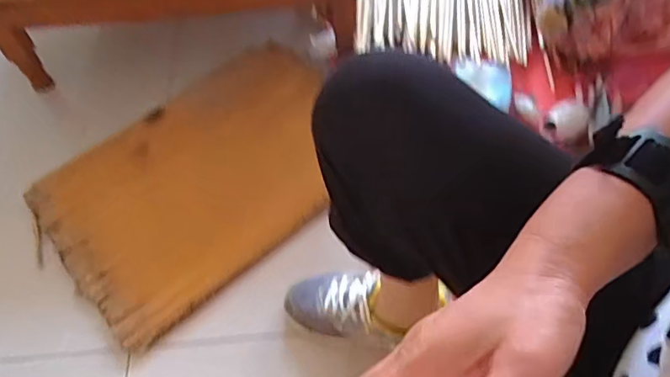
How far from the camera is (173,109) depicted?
3.322 ft

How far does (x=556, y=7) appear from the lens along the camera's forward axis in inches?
43.20

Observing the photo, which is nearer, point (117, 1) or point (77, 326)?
point (77, 326)

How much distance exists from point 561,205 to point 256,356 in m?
0.595

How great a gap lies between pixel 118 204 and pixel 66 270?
0.133 metres

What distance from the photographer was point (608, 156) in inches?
11.33

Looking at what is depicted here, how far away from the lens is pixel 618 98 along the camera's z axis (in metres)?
0.989

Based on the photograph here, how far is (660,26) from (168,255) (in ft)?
3.305

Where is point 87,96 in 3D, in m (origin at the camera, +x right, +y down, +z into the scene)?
(-0.537, -0.200, 1.129)

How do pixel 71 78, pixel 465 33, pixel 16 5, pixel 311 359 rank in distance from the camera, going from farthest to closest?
pixel 465 33
pixel 71 78
pixel 16 5
pixel 311 359

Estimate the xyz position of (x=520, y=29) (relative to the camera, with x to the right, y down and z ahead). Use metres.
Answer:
(0.400, -0.344, 1.122)

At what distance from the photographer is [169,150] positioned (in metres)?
0.943

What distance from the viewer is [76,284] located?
81.3cm

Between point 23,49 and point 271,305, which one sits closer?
point 271,305

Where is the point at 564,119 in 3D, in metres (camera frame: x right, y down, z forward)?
(0.423, -0.126, 0.961)

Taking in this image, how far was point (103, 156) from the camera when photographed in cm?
97.0

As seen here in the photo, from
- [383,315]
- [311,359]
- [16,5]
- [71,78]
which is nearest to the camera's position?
[383,315]

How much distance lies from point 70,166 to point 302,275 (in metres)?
0.500

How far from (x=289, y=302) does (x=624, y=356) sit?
48.8cm

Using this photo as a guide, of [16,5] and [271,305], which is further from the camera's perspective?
[16,5]

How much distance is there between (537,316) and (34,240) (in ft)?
2.795

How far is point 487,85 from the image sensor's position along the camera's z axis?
103.6 centimetres

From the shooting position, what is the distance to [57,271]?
0.826 m
